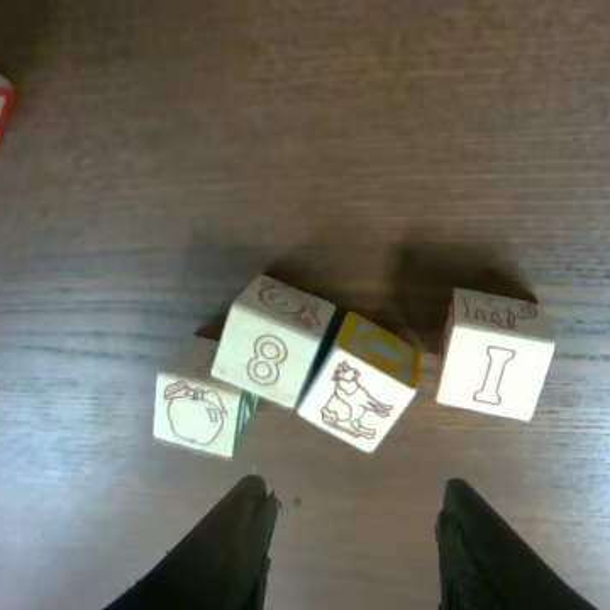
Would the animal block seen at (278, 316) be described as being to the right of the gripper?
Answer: Nope.
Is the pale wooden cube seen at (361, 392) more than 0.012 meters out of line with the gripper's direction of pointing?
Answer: Yep.
